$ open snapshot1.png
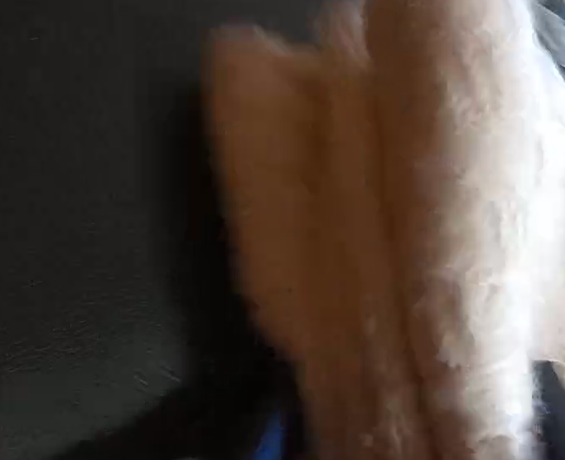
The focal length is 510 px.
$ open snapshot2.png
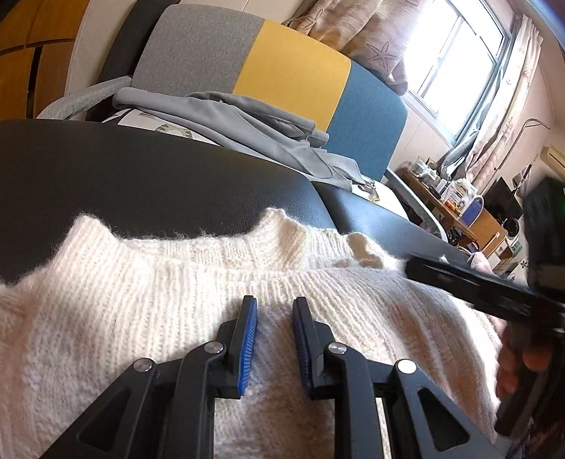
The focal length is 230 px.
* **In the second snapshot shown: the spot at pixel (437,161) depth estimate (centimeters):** 134
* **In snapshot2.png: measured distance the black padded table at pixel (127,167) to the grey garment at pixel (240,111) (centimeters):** 51
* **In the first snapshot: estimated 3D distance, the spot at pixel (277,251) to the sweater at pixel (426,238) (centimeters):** 3
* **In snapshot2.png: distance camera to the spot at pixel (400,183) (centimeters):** 94
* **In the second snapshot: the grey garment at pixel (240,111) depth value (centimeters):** 61
